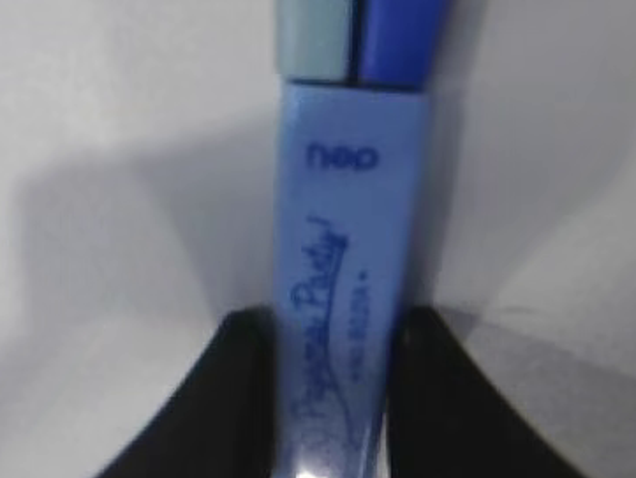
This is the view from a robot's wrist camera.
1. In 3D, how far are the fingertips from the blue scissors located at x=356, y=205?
around 0.026 metres
